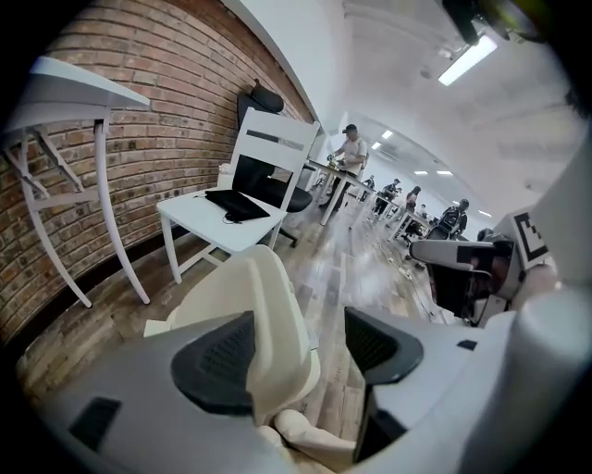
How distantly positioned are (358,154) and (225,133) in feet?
6.529

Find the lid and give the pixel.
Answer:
[268, 315]

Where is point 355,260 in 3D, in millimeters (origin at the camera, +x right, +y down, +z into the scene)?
(621, 216, 1429)

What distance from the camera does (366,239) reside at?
2.154 meters

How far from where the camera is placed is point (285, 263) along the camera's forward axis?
0.997 metres

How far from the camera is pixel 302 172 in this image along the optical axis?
110.90 inches

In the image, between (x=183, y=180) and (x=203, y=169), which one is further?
(x=203, y=169)

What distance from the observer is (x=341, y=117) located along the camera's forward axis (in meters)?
2.117

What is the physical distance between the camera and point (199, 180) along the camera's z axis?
0.776 meters

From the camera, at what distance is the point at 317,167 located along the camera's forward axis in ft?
6.369

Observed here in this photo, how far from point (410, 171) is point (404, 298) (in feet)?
20.041

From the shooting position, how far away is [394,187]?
13.218 feet

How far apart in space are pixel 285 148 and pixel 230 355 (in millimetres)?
681

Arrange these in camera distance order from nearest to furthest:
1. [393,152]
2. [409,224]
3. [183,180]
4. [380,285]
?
[183,180] → [380,285] → [409,224] → [393,152]

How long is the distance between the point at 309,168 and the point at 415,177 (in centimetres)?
638.1

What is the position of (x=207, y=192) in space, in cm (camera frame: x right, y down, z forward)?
(-35.7, -19.2, 48.1)

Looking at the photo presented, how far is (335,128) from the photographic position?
7.382 ft

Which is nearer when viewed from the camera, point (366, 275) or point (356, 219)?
point (366, 275)
